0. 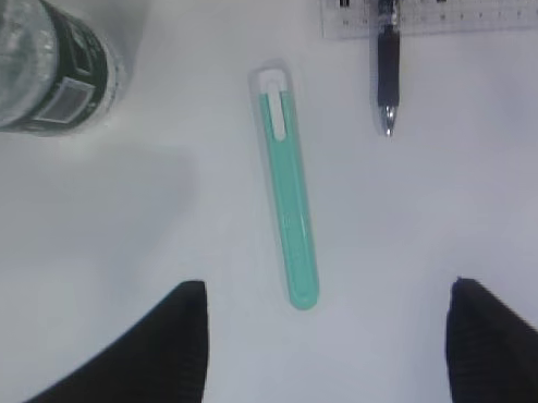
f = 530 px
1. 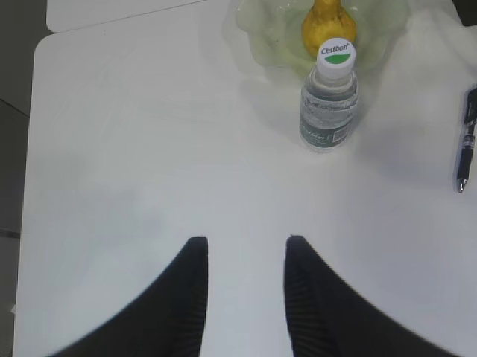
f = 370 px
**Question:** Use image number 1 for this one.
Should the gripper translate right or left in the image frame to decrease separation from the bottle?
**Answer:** Right.

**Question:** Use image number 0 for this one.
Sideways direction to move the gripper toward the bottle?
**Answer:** Left.

